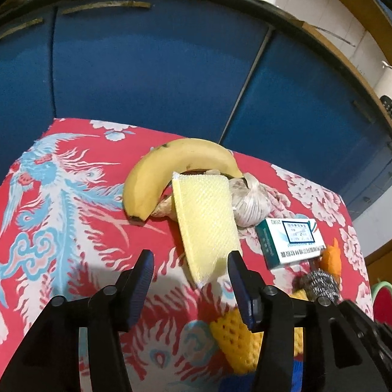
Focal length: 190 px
- camera-to-banana at (166, 162) minus camera-to-pale yellow sponge at (202, 217)? Roughly is fine.
- It's 30 millimeters deeper.
- Is pixel (197, 90) nearer the camera than the garlic bulb at (249, 202) is? True or false?
- false
- i need the depth for pixel (150, 161)
Roughly is fine.
- Maybe 165 millimeters.
- Is the green-and-white box at (290, 241) nearer than 80 millimeters to the camera or not? True or false?
- false
- What distance separates pixel (260, 164) from the camera? Roughly is fine.
- I'd estimate 279 millimeters.
- Find which of pixel (345, 255) and pixel (255, 348) lies farther from the camera.
- Looks like pixel (345, 255).
